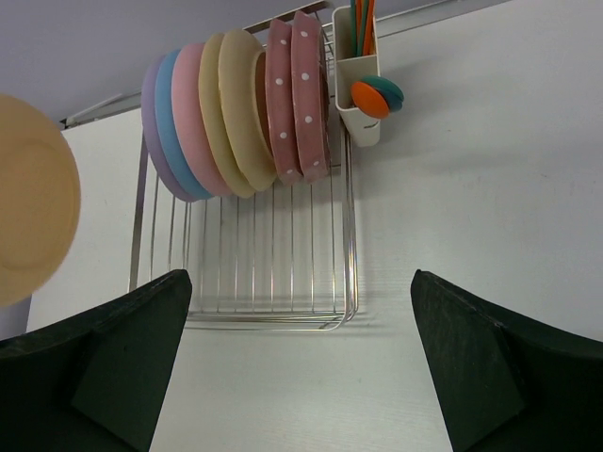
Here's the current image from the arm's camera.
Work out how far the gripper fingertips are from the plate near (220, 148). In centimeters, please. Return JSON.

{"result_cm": 27.8}

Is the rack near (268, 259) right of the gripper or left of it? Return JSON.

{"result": "left"}

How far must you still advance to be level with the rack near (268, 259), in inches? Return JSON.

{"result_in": 9.1}

